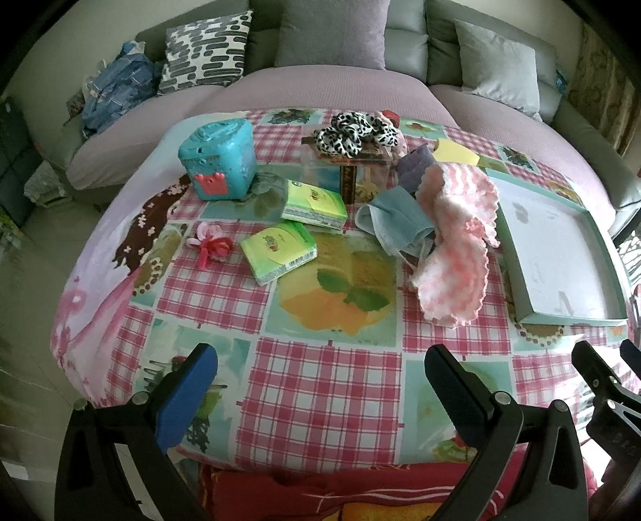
Question: Where along the depth axis is the spot at pixel column 313, row 443, counting from the camera?
Answer: Around 154 mm.

Question: What's the spatial distance between the spot at pixel column 335, row 202 and the spot at pixel column 313, row 443?
Answer: Around 219 mm.

Question: For this photo, is the spot at pixel column 337, row 453 or the spot at pixel column 209, row 99 closer to the camera?
Answer: The spot at pixel column 337, row 453.

Question: Ranking the spot at pixel column 250, row 378 and the spot at pixel column 332, row 236 by distance from the camera, which comes out farther?
Answer: The spot at pixel column 332, row 236.

Question: Quick one: depth of the spot at pixel column 366, row 402?
Answer: Around 170 mm.

